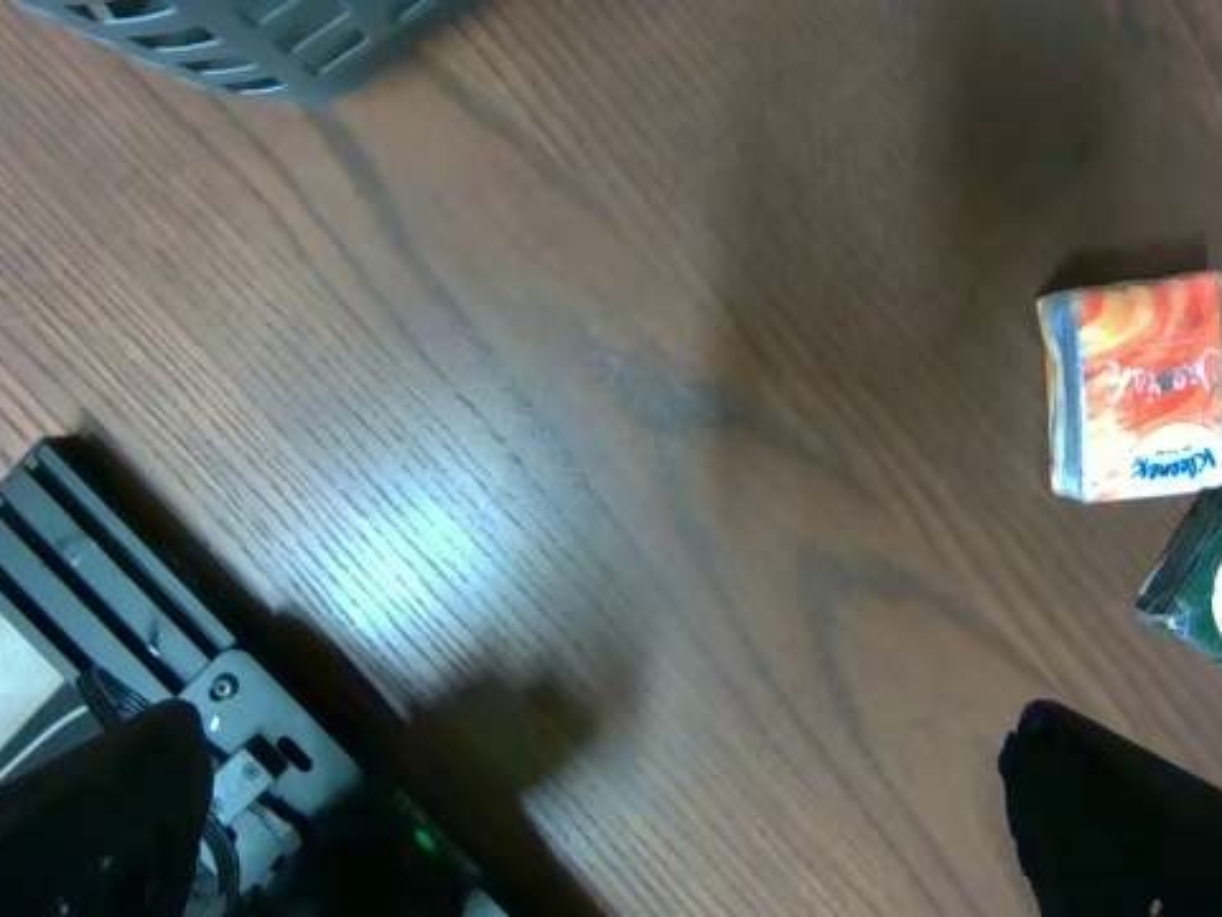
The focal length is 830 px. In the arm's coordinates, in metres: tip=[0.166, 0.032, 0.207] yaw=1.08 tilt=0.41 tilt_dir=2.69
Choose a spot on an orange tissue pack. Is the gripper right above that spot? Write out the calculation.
Orange tissue pack: pixel (1134, 332)
Spot straight below the gripper: (603, 520)
Offset right in the image ≈ 0.175 m
Offset up in the image ≈ 0.070 m
Image right, in the arm's axes = (cos(yaw), sin(yaw)) = (cos(1.08), sin(1.08)) = (0.471, 0.882)
Image up, in the arm's axes = (-sin(yaw), cos(yaw)) = (-0.882, 0.471)
Move = offset right × image right + offset up × image up = 0.175 × (0.471, 0.882) + 0.070 × (-0.882, 0.471) = (0.021, 0.187) m
New position = tip + move = (0.166, 0.032) + (0.021, 0.187) = (0.187, 0.219) m
Distance to move = √(0.021² + 0.187²) = 0.188 m
Lined up (within 0.02 m)? 0.188 ≥ 0.02, so no
